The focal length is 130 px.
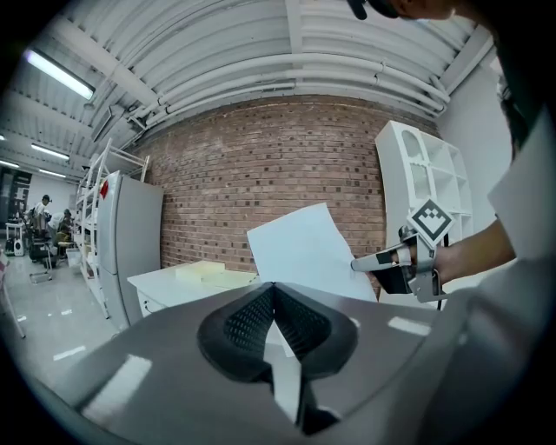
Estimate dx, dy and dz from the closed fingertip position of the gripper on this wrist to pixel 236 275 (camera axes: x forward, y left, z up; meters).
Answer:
(0.867, 0.327, -0.378)

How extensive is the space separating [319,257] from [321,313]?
20.9cm

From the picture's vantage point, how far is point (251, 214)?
1.073 m

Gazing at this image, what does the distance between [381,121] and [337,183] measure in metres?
0.995

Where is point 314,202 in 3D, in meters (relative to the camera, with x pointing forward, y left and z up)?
(1.012, -0.296, 0.152)

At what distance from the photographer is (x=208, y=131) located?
3.989ft

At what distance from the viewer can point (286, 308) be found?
8.8cm

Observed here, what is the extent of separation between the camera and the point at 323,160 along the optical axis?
1024 mm

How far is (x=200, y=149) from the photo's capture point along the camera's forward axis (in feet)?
3.959

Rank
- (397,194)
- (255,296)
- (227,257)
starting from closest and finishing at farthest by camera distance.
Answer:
(255,296) < (397,194) < (227,257)

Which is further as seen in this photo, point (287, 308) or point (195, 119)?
point (195, 119)

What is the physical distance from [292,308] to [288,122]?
4.698 ft

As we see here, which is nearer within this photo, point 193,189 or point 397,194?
point 397,194

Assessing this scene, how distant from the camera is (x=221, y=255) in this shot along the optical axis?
108.8 cm

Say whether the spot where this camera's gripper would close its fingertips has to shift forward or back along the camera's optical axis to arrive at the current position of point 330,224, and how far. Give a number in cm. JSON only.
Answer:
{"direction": "forward", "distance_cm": 18.1}

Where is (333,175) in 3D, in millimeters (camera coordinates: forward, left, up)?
(1005, -468, 382)

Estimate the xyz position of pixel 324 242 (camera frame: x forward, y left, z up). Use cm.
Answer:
(27.2, -10.3, -4.5)

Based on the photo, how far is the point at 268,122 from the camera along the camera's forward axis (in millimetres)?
1120

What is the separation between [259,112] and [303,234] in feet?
4.849

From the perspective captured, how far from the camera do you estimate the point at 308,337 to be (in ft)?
0.213

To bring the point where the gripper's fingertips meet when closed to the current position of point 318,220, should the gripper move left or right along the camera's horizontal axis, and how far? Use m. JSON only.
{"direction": "right", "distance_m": 0.089}

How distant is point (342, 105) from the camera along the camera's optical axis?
1039 millimetres

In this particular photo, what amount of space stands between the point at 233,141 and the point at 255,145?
0.259 meters

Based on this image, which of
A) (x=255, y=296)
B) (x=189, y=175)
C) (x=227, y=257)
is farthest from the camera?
(x=189, y=175)

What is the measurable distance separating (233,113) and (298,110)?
2.370 feet

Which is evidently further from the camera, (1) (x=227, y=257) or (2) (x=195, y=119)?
(2) (x=195, y=119)

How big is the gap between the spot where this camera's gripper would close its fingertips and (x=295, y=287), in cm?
1.5
